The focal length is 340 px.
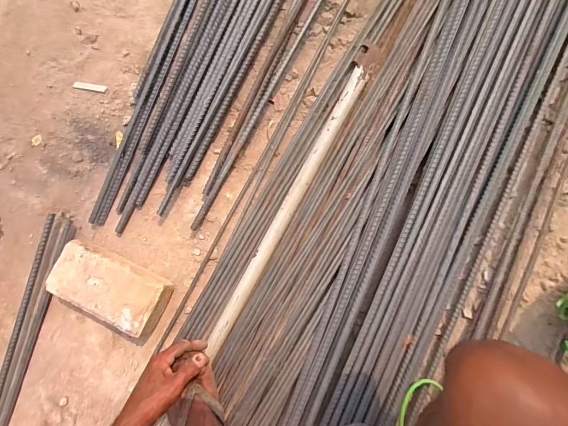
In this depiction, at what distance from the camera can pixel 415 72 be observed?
660 millimetres

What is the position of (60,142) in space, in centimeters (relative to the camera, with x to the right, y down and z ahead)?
(-49.0, -15.4, 68.2)

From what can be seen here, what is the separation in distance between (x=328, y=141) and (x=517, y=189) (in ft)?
1.22

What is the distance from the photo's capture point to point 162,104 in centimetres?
66.9

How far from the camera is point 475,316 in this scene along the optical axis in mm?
683

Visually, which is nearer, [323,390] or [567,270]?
[323,390]

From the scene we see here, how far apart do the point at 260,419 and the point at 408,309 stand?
0.34 metres

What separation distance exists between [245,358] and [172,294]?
19.0 cm

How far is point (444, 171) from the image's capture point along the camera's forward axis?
0.65 meters

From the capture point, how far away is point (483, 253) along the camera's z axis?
26.97 inches

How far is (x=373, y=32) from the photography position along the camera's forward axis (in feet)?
2.26

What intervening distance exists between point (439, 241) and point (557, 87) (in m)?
0.38

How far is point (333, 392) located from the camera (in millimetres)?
615

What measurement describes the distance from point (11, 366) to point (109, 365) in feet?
0.62

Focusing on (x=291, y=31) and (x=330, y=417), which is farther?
(x=291, y=31)

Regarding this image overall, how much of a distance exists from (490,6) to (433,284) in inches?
20.31

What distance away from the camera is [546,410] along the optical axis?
0.935 ft

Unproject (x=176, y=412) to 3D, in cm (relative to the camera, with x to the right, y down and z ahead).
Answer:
(-18.7, 34.5, 56.2)

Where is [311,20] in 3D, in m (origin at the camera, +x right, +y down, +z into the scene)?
(0.052, -0.400, 0.705)

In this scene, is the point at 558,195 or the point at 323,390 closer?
the point at 323,390

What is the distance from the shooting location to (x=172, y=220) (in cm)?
67.6
